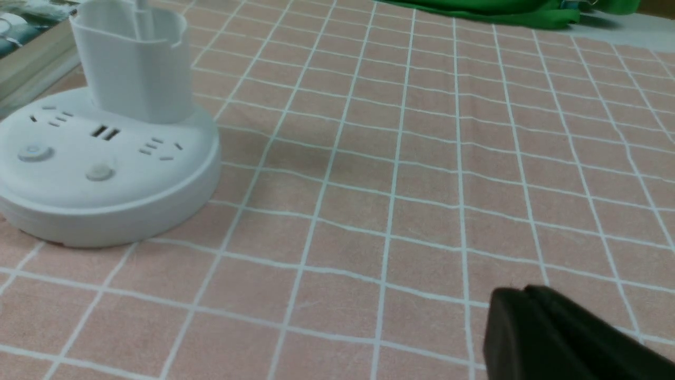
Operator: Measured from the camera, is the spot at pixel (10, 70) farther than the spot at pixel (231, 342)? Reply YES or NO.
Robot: YES.
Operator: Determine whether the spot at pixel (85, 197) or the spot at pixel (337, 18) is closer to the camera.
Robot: The spot at pixel (85, 197).
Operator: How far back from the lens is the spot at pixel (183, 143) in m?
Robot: ~0.294 m.
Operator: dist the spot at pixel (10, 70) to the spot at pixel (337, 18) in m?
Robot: ~0.327 m.
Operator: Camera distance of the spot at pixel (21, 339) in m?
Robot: ~0.220 m.
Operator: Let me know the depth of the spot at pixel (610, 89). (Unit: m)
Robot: ~0.495 m.
